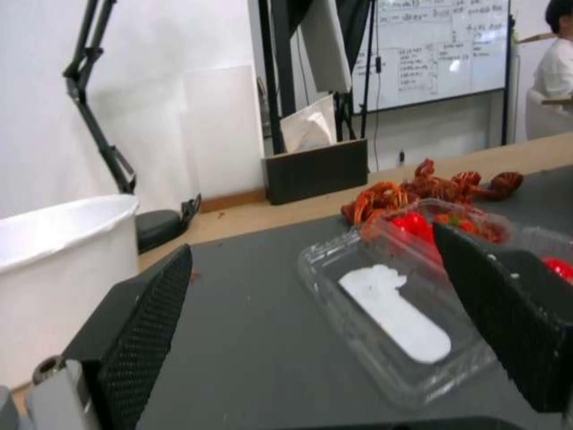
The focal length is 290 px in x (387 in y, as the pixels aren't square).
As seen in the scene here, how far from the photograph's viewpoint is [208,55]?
26.12 inches

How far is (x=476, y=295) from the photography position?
9.4 cm

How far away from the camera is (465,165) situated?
0.67m

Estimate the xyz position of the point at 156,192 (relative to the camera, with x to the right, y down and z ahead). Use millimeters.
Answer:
(-311, -44, 705)

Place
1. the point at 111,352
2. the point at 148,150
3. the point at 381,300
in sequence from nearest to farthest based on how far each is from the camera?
the point at 111,352, the point at 381,300, the point at 148,150

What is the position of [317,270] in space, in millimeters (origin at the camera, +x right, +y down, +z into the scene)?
(37, 47, 339)

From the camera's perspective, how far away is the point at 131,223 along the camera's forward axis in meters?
0.33

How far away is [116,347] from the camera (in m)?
0.07

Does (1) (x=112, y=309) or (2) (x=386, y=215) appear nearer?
(1) (x=112, y=309)

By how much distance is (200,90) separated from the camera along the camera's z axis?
62.1 cm

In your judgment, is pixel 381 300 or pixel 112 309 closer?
pixel 112 309

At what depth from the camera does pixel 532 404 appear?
75 mm

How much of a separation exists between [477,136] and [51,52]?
3382 mm

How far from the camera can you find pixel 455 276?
0.345 ft

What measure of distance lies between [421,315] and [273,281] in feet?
0.54

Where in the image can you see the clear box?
(388, 317)

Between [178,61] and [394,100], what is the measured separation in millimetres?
2233

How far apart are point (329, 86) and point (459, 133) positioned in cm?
215.1
